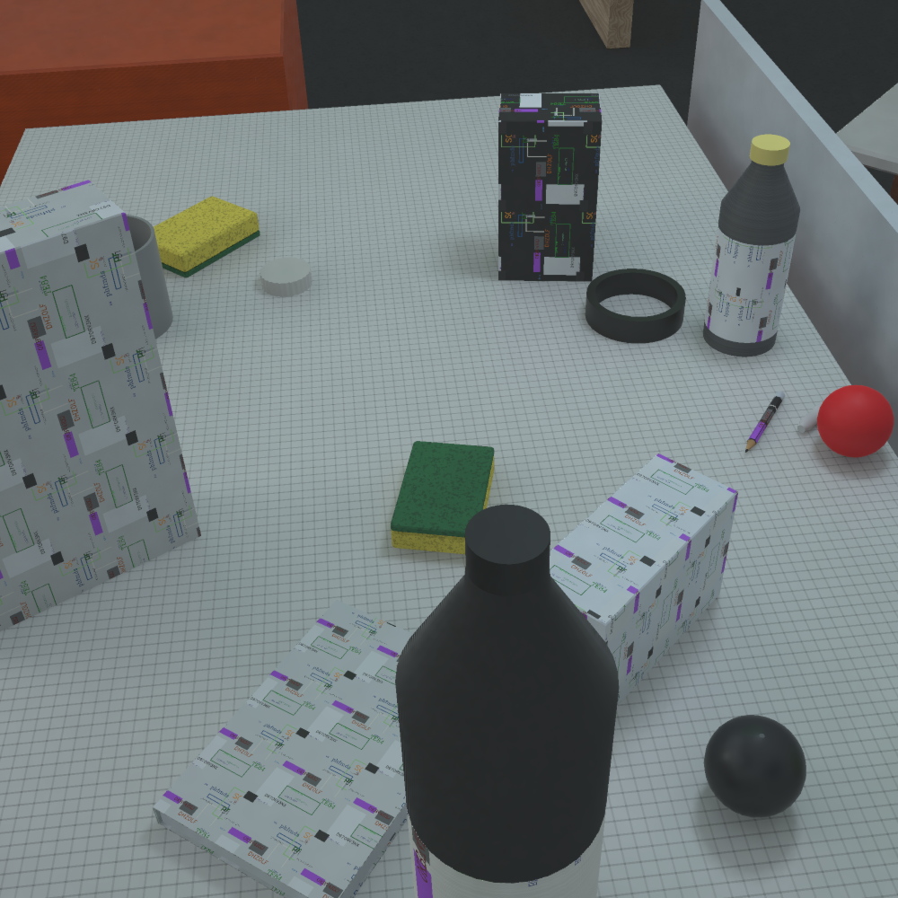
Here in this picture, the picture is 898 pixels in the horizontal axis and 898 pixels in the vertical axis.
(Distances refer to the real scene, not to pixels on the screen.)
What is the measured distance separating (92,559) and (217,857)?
0.811 ft

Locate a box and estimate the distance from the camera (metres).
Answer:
(548, 185), 1.044 metres

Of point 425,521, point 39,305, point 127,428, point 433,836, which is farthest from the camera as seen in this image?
point 425,521

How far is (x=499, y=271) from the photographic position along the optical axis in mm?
1106

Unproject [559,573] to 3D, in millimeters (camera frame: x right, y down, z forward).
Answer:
(66, 74, 673)

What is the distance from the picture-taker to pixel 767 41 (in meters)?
3.593

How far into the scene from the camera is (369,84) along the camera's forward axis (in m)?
3.414

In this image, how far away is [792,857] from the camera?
63.4 cm

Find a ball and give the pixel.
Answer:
(855, 421)

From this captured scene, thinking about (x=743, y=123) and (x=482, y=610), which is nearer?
(x=482, y=610)

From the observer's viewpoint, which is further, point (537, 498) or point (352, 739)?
point (537, 498)

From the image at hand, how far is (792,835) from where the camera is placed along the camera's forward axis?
2.114ft

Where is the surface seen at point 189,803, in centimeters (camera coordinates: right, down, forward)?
(-14.9, 20.4, 65.1)

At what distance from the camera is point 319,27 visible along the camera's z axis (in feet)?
12.486

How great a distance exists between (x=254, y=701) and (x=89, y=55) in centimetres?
124.3

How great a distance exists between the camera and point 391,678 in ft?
2.352

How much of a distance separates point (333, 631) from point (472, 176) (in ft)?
2.293

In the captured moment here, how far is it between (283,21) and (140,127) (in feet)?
1.384

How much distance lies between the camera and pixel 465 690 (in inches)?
16.13
